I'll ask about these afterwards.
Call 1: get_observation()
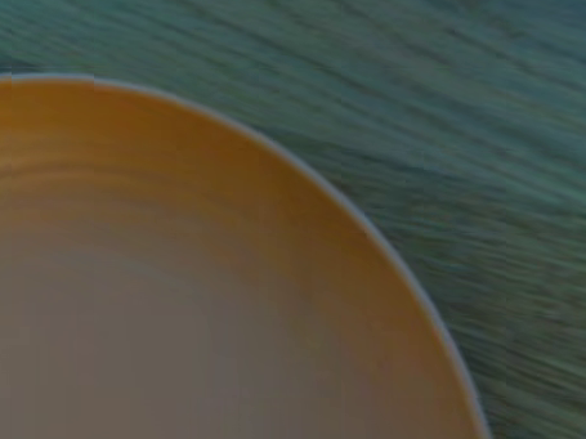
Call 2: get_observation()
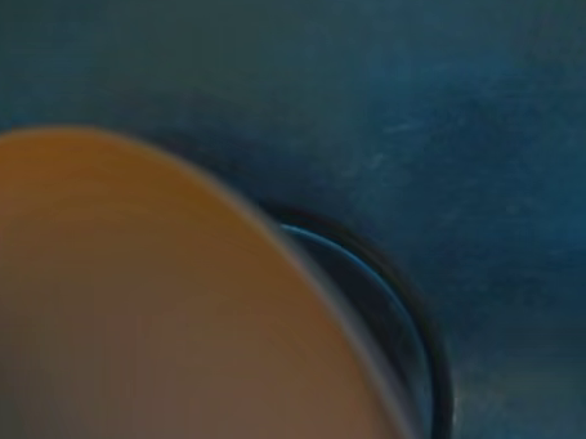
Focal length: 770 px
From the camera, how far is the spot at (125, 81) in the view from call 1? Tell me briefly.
About 0.192 m from the camera.
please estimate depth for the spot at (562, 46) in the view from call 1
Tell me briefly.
0.179 m or so.
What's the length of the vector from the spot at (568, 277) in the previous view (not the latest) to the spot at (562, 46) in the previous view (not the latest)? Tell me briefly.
About 0.052 m, straight-line.
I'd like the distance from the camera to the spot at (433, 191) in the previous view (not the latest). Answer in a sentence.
The depth is 0.180 m.
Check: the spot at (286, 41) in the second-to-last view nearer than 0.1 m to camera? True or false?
False
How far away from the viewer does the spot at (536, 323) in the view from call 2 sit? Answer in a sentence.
The spot at (536, 323) in the view from call 2 sits about 0.220 m away.
